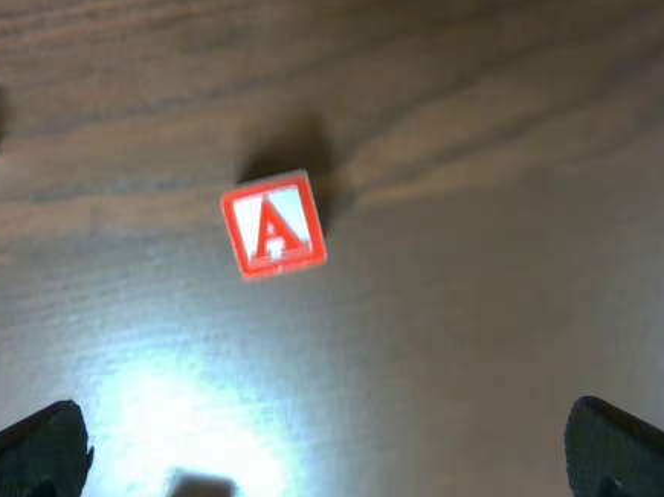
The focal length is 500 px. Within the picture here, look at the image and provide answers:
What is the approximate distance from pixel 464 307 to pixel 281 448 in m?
0.100

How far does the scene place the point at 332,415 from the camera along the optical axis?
0.213m

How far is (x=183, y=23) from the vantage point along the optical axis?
0.590 ft

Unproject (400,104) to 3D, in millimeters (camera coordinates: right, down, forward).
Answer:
(26, -55, 189)

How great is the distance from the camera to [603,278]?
207 millimetres

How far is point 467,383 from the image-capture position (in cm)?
21.3

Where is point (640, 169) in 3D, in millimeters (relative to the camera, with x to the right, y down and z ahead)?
(122, -31, 199)

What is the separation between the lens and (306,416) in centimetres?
21.2

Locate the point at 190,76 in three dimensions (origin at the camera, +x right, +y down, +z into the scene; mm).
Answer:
(-53, -64, 183)

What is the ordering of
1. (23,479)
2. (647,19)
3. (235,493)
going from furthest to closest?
(235,493) > (647,19) > (23,479)

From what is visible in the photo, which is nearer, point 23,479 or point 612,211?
point 23,479

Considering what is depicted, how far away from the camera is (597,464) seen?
0.270ft

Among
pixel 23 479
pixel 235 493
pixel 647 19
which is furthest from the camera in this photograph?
pixel 235 493

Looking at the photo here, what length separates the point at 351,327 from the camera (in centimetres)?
20.6

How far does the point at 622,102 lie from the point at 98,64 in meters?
0.199

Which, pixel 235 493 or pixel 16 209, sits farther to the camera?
pixel 235 493

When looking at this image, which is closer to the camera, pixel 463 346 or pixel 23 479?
pixel 23 479

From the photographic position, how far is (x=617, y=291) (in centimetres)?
20.9

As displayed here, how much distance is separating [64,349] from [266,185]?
11.6 cm

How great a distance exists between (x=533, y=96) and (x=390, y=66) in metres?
0.056

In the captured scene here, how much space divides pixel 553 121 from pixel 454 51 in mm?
47

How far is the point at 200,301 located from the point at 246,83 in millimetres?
87

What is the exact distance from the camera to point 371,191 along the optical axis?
0.195m
